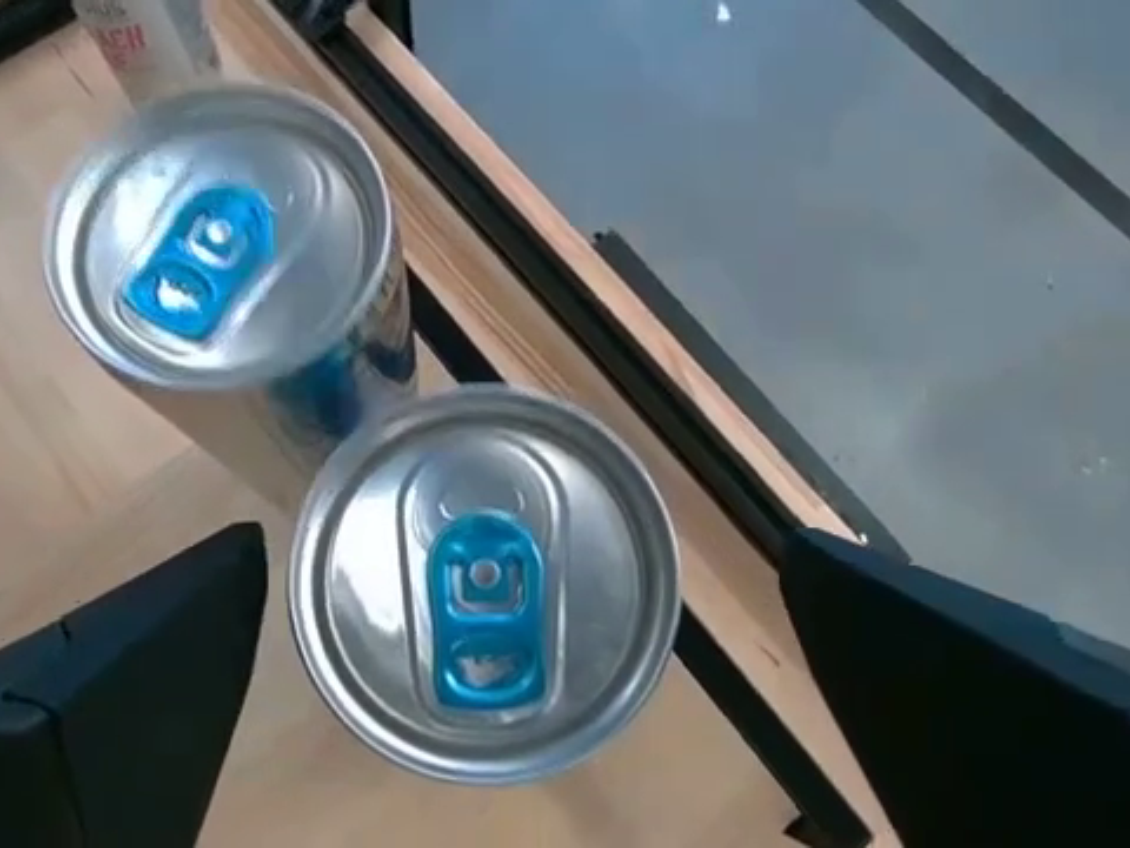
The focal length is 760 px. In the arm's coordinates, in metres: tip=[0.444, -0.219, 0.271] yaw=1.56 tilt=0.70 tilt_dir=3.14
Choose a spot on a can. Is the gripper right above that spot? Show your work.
Can: at (486, 592)
Going straight down, the gripper lands at: (544, 552)
Gap right in the image ≈ -0.008 m
Gap up in the image ≈ -0.007 m
Image right, in the arm's axes = (cos(yaw), sin(yaw)) = (cos(1.56), sin(1.56)) = (0.011, 1.000)
Image up, in the arm's axes = (-sin(yaw), cos(yaw)) = (-1.000, 0.011)
Move = gap right × image right + gap up × image up = -0.008 × (0.011, 1.000) + (-0.007) × (-1.000, 0.011) = (0.007, -0.008) m
New position = tip + move = (0.444, -0.219) + (0.007, -0.008) = (0.451, -0.227) m
Distance to move = √(0.007² + (-0.008)²) = 0.011 m
Lined up (within 0.02 m)? 0.011 < 0.02, so yes
